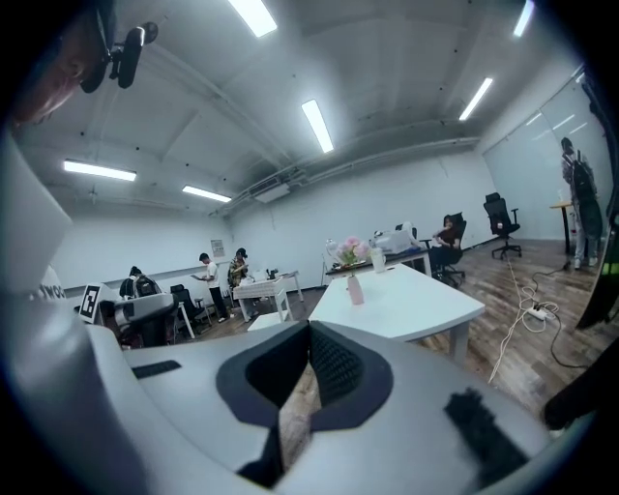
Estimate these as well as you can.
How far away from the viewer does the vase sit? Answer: around 0.60 meters
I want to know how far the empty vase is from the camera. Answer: I can't spot any empty vase.
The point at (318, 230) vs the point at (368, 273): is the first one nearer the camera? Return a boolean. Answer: false
